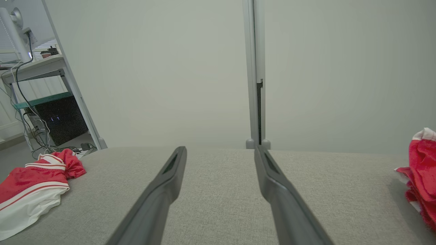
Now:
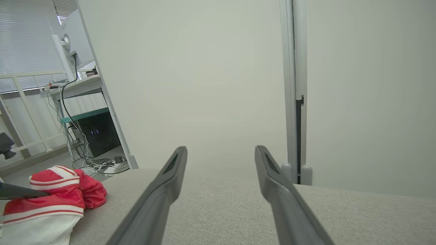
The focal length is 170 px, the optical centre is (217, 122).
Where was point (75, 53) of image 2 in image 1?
[28, 30]
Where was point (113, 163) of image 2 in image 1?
[80, 150]
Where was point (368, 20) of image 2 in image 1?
[314, 16]
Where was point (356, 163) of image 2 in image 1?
[303, 135]
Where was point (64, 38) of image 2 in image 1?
[14, 13]
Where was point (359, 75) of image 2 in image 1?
[306, 62]
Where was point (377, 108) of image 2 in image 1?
[319, 90]
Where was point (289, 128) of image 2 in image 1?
[251, 107]
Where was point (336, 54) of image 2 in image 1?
[289, 44]
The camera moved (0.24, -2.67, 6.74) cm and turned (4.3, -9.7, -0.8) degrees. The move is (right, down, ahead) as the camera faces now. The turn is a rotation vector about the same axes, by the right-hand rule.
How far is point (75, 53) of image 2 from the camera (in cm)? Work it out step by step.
In image 1: (28, 30)
Lens distortion: too large to triangulate
Depth by eye ≈ 109.5 cm
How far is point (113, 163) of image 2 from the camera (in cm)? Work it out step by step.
In image 1: (80, 150)
Lens distortion: small
Without the rotation = (80, 150) rotated by (-4.3, 9.7, 0.8) degrees = (120, 158)
Disparity in x = 120 - 113 = 7 px, too small to triangulate
Depth by eye ≈ 142.9 cm
